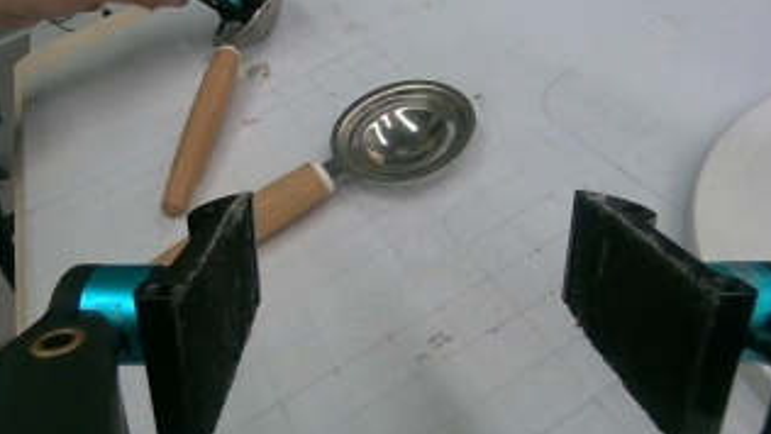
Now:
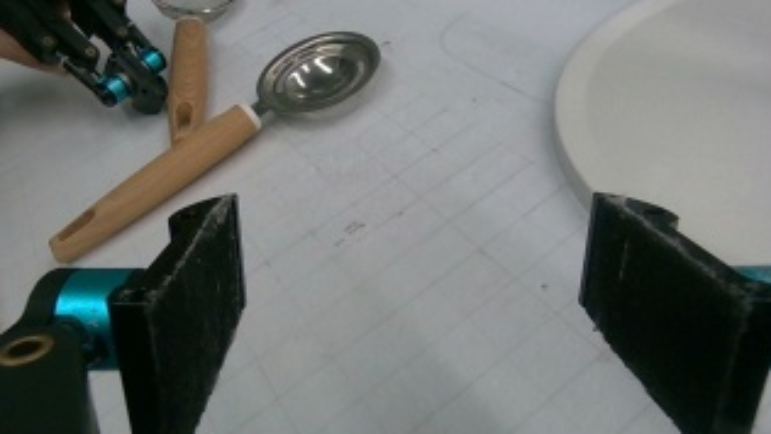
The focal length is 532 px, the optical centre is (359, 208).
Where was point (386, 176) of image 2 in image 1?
[479, 276]
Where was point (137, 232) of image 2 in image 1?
hidden
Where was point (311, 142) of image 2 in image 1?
[389, 215]
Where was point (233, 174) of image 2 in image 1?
[298, 243]
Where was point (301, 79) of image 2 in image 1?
[381, 133]
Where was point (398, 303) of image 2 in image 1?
out of view
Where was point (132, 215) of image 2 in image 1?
hidden
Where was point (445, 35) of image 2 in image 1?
[548, 94]
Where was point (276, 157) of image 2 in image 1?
[349, 228]
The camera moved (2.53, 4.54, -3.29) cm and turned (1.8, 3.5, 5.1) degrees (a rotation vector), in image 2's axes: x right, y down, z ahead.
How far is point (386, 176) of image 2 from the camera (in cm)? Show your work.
Same point in image 1: (479, 276)
Lens distortion: small
Corrected for the turn = (479, 276) rotated by (-1.8, -3.5, -5.1) degrees = (452, 283)
Shift in y = 283 − 176 = 107 px
Pixels from centre = 283 − 208 = 75 px
Depth = (focal length × move down − pixels from centre × move ahead) ÷ shift = (532 × 4.54 − 75 × (-3.29)) ÷ 107 = (2415.28 − (-246.75)) ÷ 107 = 2662.03 ÷ 107 = 24.9 cm
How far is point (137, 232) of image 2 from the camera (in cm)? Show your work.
Same point in image 1: hidden, so can't triangulate
Depth ≈ 26.8 cm
